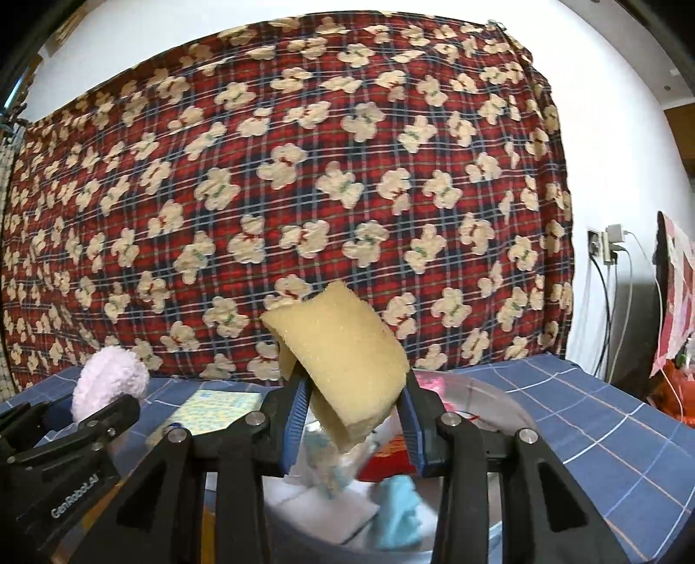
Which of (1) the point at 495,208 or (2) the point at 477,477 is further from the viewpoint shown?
(1) the point at 495,208

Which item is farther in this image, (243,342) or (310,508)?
(243,342)

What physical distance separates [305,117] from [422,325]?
408 mm

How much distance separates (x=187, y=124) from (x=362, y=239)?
0.406 metres

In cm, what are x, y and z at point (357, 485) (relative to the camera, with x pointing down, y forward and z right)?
(17.3, 20.4, 0.7)

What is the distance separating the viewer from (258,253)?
1.282ft

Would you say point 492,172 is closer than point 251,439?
No

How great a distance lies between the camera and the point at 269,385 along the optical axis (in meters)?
0.443

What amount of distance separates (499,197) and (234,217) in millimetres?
464

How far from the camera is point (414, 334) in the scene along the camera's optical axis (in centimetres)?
45.9

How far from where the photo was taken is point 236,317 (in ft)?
1.327

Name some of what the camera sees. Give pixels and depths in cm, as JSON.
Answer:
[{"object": "yellow patterned tissue pack", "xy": [213, 408], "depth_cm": 25.0}, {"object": "bent yellow foam sponge", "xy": [343, 360], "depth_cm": 10.1}]

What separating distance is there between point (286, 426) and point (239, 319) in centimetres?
36.9

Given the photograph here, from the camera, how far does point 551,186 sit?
416mm

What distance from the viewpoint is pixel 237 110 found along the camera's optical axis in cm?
36.1

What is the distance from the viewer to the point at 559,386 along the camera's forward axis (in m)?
0.336

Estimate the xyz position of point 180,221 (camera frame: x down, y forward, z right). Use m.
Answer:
(-0.127, 0.357, -0.277)

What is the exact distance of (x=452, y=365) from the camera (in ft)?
1.554
